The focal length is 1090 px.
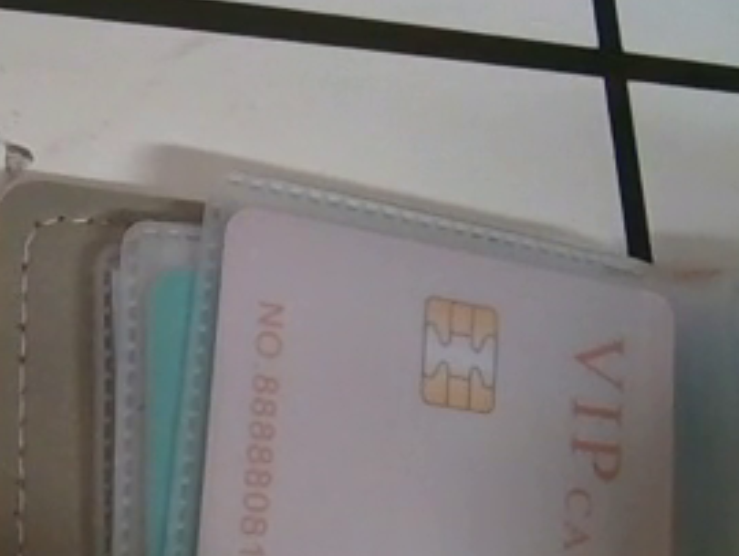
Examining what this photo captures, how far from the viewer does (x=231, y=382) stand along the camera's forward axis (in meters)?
0.101

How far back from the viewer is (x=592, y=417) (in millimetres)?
119

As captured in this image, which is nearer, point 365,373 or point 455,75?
point 365,373

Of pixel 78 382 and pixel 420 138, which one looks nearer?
pixel 78 382

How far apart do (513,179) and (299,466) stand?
5.2 cm

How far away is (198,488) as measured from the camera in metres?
0.098

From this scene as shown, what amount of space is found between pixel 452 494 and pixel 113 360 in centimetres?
3.6

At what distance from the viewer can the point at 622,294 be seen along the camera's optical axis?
0.411 feet

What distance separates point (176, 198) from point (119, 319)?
0.017 m

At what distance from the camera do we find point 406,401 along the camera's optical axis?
0.354ft

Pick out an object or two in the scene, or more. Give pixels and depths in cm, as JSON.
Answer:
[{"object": "flat grey-brown folding card holder", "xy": [28, 398], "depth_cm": 9.9}, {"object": "teal card", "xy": [173, 425], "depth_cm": 9.9}, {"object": "gold chip", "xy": [461, 357], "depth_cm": 11.2}]

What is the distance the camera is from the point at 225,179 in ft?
0.385

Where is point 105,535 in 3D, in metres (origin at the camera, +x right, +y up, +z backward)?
(-0.025, -0.024, -0.098)

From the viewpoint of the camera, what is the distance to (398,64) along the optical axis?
13.3 centimetres

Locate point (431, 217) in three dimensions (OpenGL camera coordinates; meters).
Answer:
(0.007, 0.007, -0.129)

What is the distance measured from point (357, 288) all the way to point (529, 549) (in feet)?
0.103

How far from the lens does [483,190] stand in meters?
0.135
